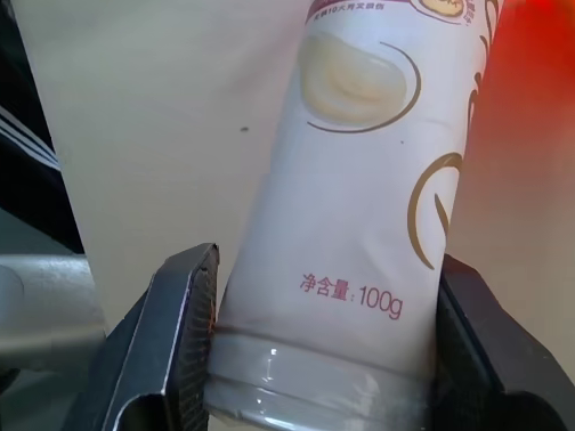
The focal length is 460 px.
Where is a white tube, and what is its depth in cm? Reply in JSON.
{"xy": [322, 358], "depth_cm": 6.9}
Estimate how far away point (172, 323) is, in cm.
6.8
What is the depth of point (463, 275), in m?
0.079
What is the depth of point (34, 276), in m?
0.343
